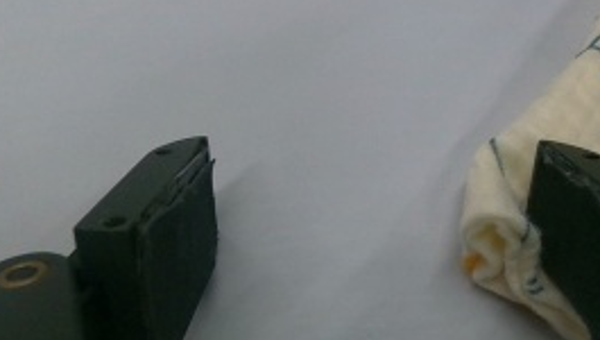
Of the spot at pixel x=395, y=44 and the spot at pixel x=492, y=259, which has the smaller depth?

the spot at pixel x=492, y=259

How much distance separates the camera from the spot at pixel x=327, y=125? Roughly is fine.

15 cm

Checking: how far is the spot at pixel x=256, y=316 from the spot at pixel x=327, y=125? Roughly is fine.

6 cm

Report the depth value at the spot at pixel x=241, y=157. Roughly is fine.

15 cm

